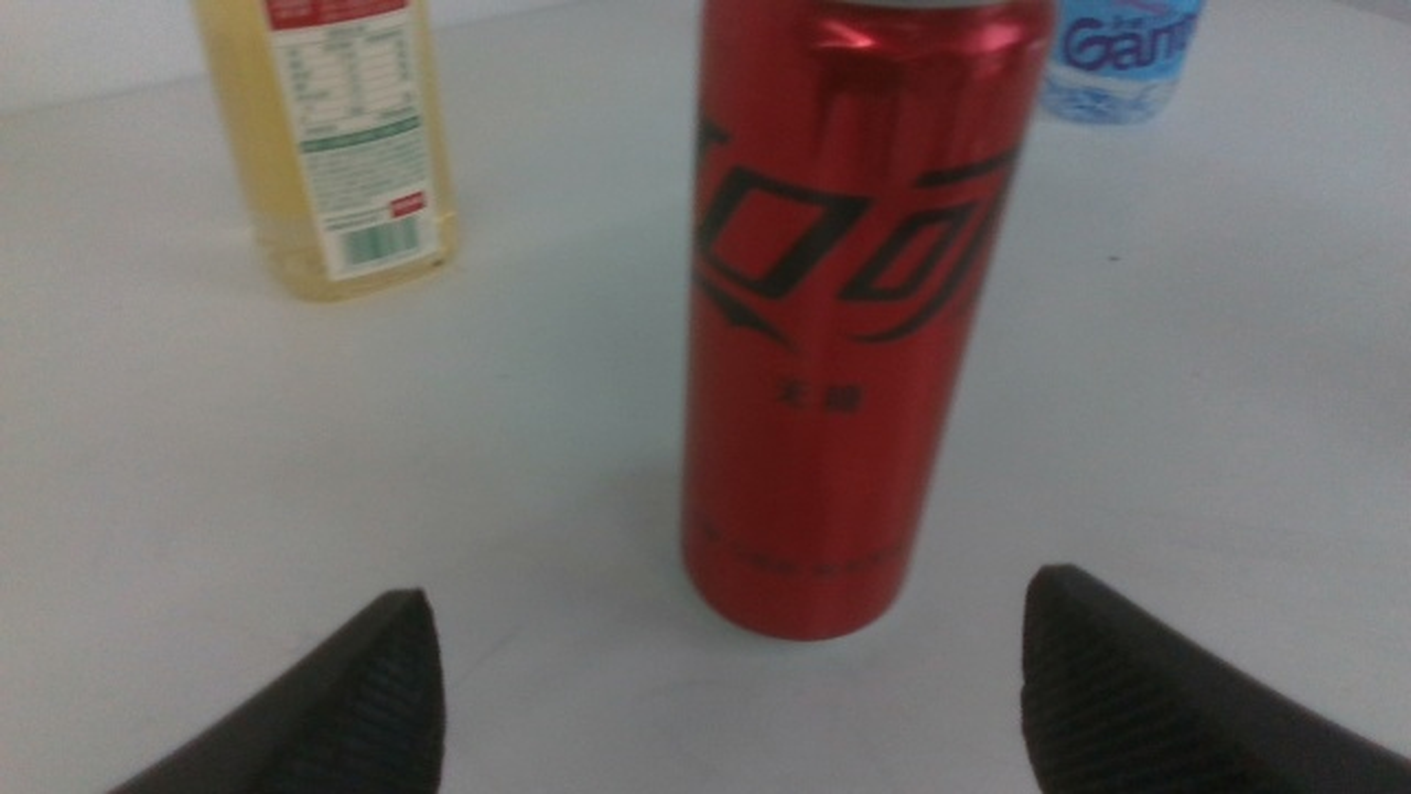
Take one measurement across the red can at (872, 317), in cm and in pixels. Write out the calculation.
Real span ≈ 5.3 cm
Edge pixels: (693, 310), (970, 321)
Span in pixels = √((970 − 693)² + (321 − 310)²) = 277 px
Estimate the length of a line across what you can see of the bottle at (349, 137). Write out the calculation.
Real span ≈ 6.1 cm
Edge pixels: (235, 154), (438, 125)
Span in pixels = √((438 − 235)² + (154 − 125)²) = 205 px
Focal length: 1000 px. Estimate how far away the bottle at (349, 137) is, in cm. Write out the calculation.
Depth = focal length × real span ÷ span in pixels = 1000 × 6.1 ÷ 205 = 29.8 cm
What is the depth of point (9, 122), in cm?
43.1
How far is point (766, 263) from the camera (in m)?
0.169
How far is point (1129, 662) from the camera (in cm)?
9.3
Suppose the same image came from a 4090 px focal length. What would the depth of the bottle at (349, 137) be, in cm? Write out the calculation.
Depth = focal length × real span ÷ span in pixels = 4090 × 6.1 ÷ 205 = 121.7 cm
